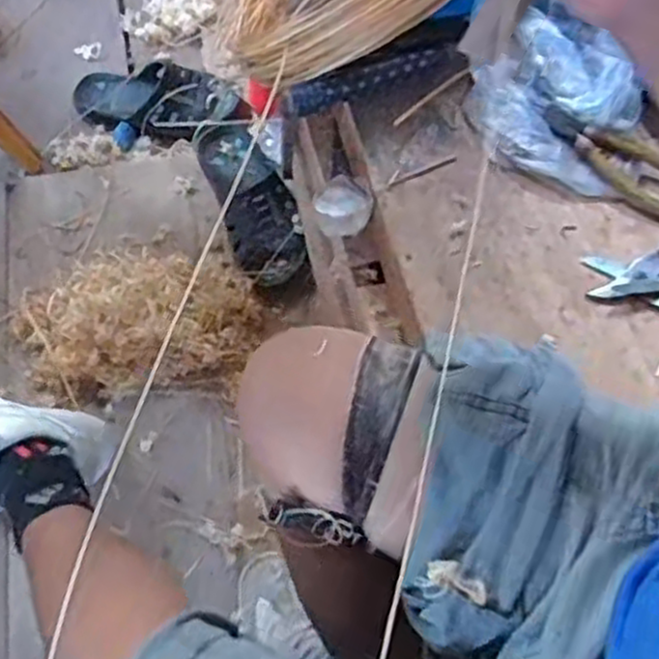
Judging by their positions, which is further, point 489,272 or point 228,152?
point 228,152

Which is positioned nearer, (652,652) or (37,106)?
(652,652)

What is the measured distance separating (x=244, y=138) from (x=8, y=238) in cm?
34.3

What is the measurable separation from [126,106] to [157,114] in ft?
0.163

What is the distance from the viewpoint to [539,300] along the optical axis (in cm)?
65.0

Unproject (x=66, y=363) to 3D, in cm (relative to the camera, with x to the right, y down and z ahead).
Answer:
(-30.2, 3.5, 84.5)

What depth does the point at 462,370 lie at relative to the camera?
50.1 centimetres

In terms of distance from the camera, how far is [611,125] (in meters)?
0.681

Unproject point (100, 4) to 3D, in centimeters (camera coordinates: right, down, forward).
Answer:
(-37.5, -53.1, 111.9)

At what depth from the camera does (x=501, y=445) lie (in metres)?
0.481

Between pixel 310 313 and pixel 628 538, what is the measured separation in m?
0.524

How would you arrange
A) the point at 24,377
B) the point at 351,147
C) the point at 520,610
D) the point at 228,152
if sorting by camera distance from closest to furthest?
the point at 520,610 < the point at 351,147 < the point at 24,377 < the point at 228,152

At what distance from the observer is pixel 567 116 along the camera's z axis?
0.675 metres

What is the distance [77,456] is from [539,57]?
0.595 meters

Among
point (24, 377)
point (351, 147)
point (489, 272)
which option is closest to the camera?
point (489, 272)

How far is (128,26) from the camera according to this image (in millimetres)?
1103

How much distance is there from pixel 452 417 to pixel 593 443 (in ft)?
0.275

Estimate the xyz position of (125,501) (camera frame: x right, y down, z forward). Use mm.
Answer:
(-227, 181, 846)

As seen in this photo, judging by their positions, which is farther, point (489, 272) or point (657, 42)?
point (489, 272)

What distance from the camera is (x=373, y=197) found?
682 millimetres

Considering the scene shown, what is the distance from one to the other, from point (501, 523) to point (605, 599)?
0.199 feet

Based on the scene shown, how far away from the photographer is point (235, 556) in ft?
2.768

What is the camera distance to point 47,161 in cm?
100.4
